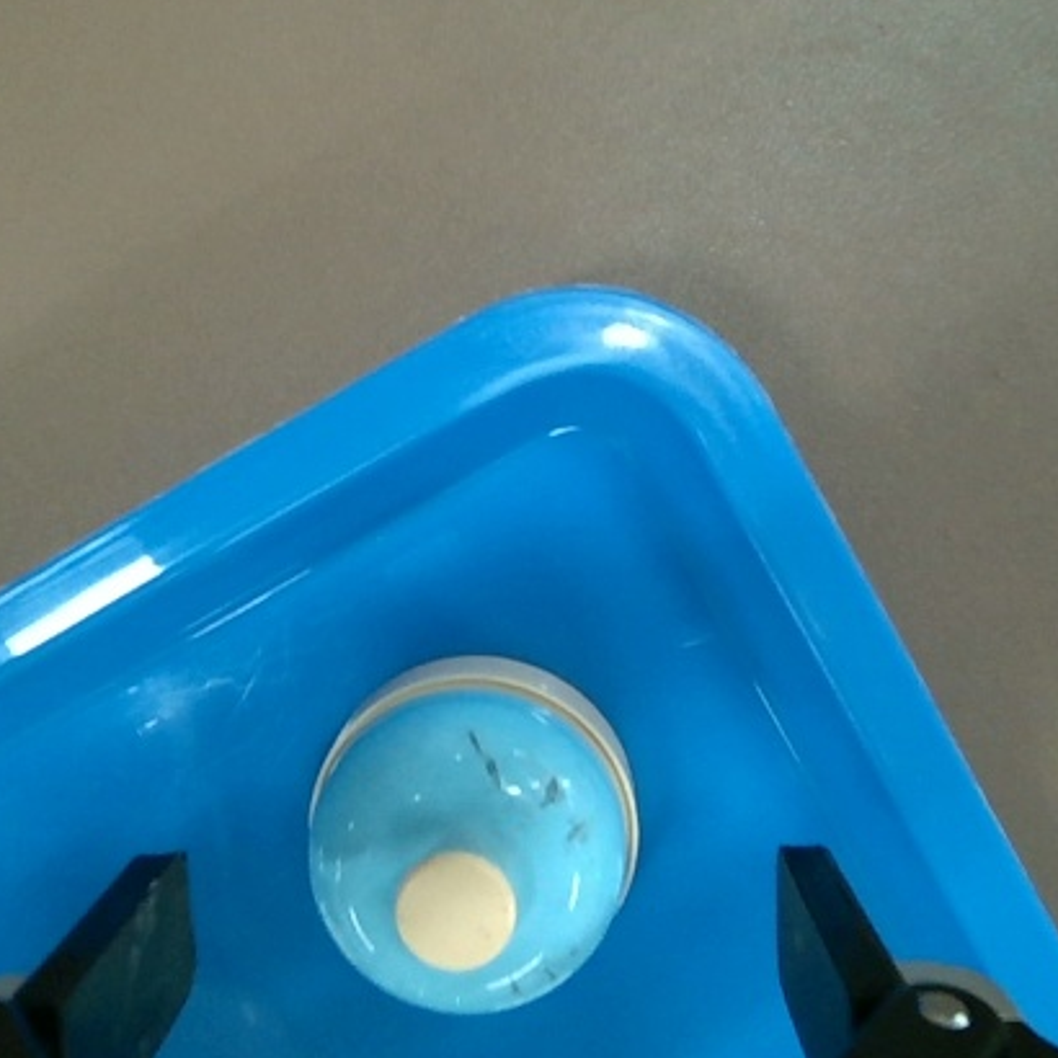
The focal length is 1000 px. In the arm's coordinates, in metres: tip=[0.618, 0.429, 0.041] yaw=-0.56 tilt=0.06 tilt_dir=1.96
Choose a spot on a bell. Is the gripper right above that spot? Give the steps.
Bell: at (476, 839)
Going straight down, the gripper lands at: (482, 868)
Gap right in the image ≈ -0.001 m
Gap up in the image ≈ 0.004 m
Image right, in the arm's axes = (cos(yaw), sin(yaw)) = (cos(-0.56), sin(-0.56)) = (0.847, -0.531)
Image up, in the arm's axes = (-sin(yaw), cos(yaw)) = (0.531, 0.847)
Move = gap right * image right + gap up * image up = -0.001 * (0.847, -0.531) + 0.004 * (0.531, 0.847) = (0.001, 0.004) m
Target = tip + move = (0.618, 0.429) + (0.001, 0.004) = (0.619, 0.433) m
Distance to move = sqrt(0.001^2 + 0.004^2) = 0.004 m
Lined up (within 0.02 m)? 0.004 < 0.02, so yes
